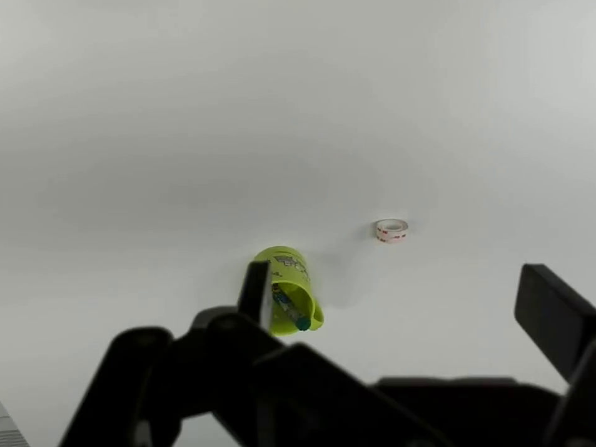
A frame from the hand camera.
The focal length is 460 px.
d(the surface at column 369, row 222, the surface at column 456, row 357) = 31.2cm
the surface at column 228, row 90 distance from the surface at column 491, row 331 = 56.6cm
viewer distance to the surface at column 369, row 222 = 65.0cm
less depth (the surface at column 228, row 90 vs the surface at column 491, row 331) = The surface at column 228, row 90
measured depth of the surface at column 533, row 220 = 67.0cm
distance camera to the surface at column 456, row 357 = 77.4cm
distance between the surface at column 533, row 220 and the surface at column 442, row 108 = 23.2cm
